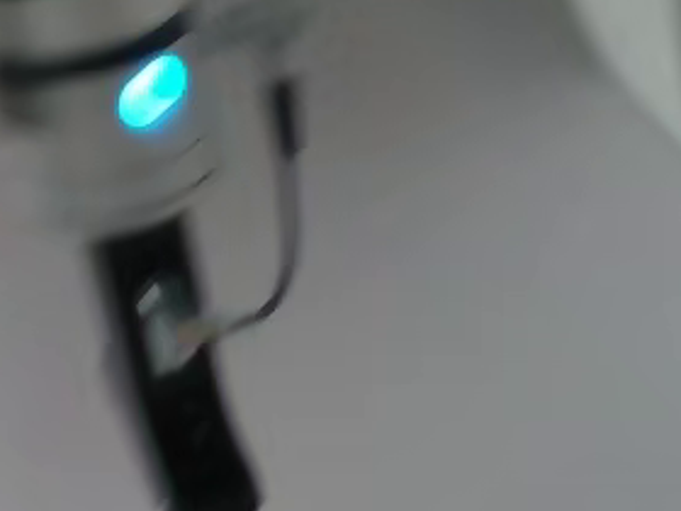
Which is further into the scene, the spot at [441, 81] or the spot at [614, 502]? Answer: spot at [441, 81]
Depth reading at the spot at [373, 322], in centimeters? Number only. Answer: 69.6
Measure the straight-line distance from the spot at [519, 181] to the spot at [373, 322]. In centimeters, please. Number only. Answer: 9.6
